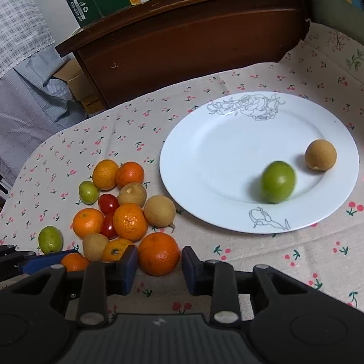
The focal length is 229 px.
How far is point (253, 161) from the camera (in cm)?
20.6
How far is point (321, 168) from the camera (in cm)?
15.6
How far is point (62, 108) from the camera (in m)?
0.613
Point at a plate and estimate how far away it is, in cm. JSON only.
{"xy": [222, 151], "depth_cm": 23.0}
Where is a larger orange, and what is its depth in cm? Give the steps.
Pixel: (158, 253)
Edges: (157, 232), (161, 276)
Apparent size = sqrt((161 - 157)^2 + (276 - 232)^2) = 44 px
True size ≈ 3.3 cm
Depth = focal length * true size / apparent size = 229 * 3.3 / 44 = 17.2 cm
